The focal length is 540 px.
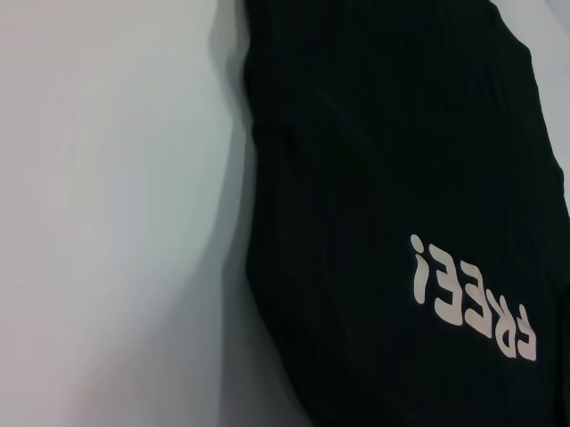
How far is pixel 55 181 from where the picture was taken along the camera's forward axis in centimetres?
19.3

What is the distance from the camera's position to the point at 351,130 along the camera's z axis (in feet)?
1.078

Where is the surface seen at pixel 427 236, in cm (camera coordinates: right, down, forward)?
(10.3, 1.3, 37.7)

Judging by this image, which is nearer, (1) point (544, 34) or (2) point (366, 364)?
(2) point (366, 364)

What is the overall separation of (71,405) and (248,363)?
76mm

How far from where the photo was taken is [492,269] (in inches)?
17.10

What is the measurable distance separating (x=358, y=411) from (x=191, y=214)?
12.2cm

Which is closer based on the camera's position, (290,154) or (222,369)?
(222,369)

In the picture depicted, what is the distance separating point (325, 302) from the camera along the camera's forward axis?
0.859 feet

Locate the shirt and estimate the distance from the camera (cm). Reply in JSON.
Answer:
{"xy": [401, 133], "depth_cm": 40.1}

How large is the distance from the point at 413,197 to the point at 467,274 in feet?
0.241

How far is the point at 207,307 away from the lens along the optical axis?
221mm

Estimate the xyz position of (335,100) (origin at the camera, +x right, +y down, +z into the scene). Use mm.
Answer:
(35, -74, 340)

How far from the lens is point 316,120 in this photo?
1.001 ft

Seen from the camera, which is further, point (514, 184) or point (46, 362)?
point (514, 184)

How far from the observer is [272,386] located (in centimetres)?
23.2

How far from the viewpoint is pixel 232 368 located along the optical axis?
220 millimetres

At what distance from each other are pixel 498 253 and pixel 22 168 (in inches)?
15.16
